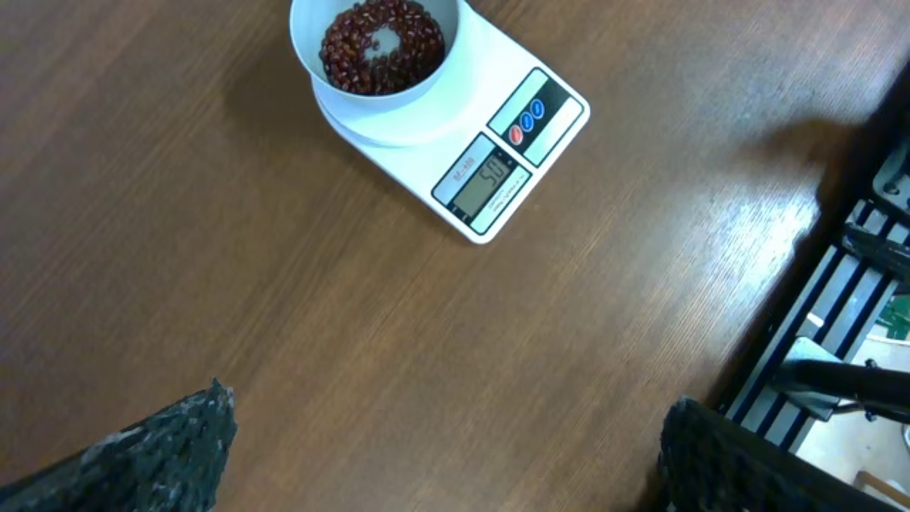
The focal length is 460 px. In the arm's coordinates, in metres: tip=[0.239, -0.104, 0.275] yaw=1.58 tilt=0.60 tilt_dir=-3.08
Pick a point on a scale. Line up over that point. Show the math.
Scale: at (465, 141)
Where the gripper would land: (464, 346)
Offset right in the picture ≈ 0.000 m
Offset up in the picture ≈ 0.165 m
Picture right, in the arm's axes = (cos(yaw), sin(yaw)) = (cos(1.58), sin(1.58)) = (-0.009, 1.000)
Picture up, in the arm's axes = (-sin(yaw), cos(yaw)) = (-1.000, -0.009)
Move = offset right × picture right + offset up × picture up = 0.000 × (-0.009, 1.000) + 0.165 × (-1.000, -0.009) = (-0.165, -0.001) m
Target = tip + move = (0.239, -0.104) + (-0.165, -0.001) = (0.074, -0.105) m
Length of the move = √((-0.165)² + (-0.001)²) = 0.165 m
Already lined up (within 0.02 m)? 0.165 ≥ 0.02, so no
